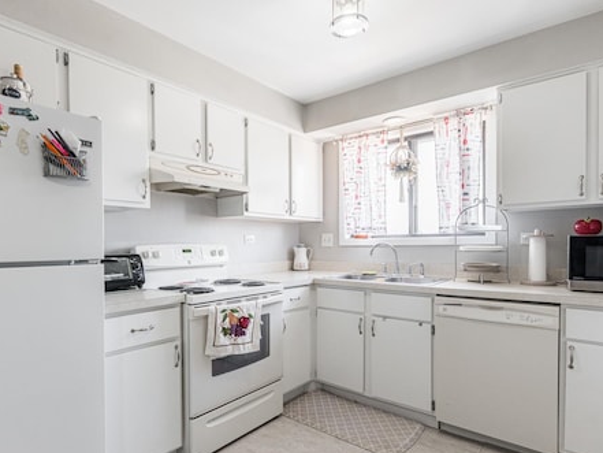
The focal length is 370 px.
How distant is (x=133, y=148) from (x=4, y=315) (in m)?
1.27

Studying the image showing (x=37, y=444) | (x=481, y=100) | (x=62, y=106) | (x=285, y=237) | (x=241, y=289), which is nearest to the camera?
(x=37, y=444)

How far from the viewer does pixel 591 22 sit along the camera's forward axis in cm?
233

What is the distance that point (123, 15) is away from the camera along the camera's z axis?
2227 millimetres

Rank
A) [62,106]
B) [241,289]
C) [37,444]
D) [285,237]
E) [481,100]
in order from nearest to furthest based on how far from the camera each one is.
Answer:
[37,444] < [62,106] < [241,289] < [481,100] < [285,237]

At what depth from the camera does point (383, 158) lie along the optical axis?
11.4 feet

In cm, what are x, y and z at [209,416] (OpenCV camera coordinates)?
(-54, 111, 207)

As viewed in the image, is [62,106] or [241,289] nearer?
[62,106]

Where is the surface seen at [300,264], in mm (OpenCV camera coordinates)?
(-25, 397, 3737)

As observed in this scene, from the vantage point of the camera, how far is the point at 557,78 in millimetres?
2392

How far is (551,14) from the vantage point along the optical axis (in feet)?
7.64

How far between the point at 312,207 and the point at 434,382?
1.89 metres

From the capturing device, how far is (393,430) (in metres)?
2.42

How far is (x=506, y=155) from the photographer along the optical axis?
2542mm

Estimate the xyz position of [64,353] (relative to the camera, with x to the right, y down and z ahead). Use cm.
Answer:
(-90, 48, 133)

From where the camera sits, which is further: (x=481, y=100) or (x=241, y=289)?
(x=481, y=100)

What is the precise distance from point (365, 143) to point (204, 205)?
163 centimetres

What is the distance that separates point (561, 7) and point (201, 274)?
2834 mm

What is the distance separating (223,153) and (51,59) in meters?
1.18

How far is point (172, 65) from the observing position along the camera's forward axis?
2494 mm

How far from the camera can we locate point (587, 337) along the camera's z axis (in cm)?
198

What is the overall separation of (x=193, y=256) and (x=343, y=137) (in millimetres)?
1908

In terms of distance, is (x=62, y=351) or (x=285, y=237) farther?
(x=285, y=237)
